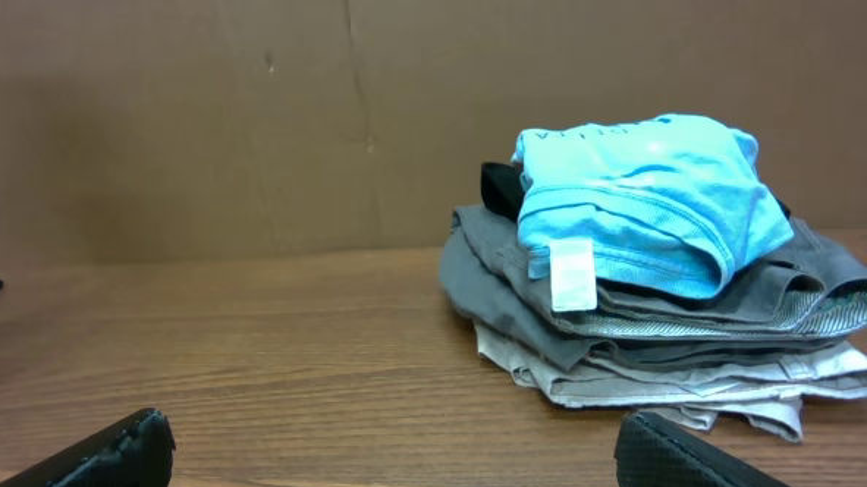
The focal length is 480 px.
The side-to-side move that centers the gripper on the gray garment located at (816, 314) is 271 millimetres to the right.
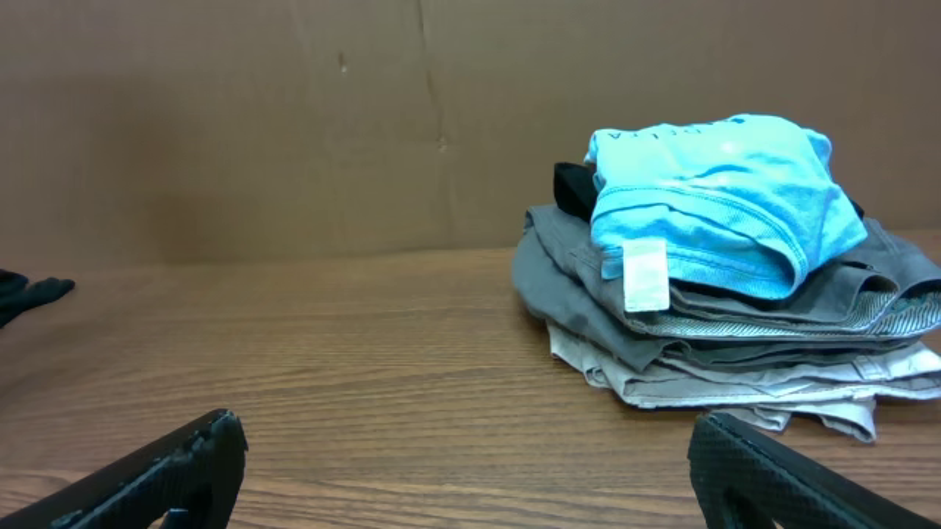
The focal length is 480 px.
The side-to-side move that centers the gripper on the gray garment located at (890, 316) is 272 millimetres to the right.
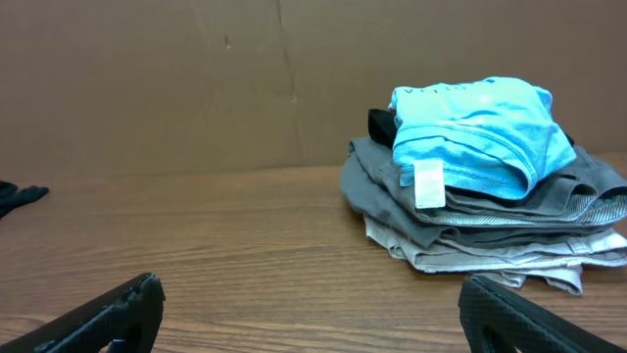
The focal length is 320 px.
The side-to-side move that centers the gripper on the gray garment located at (589, 212) is 267 millimetres to the right.
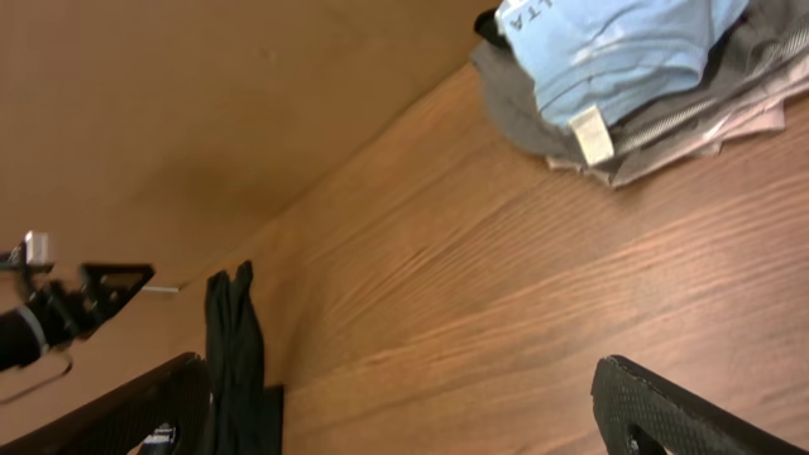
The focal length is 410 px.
The side-to-side move that centers the gripper on the cloth located at (608, 54) is 180 millimetres to the right.
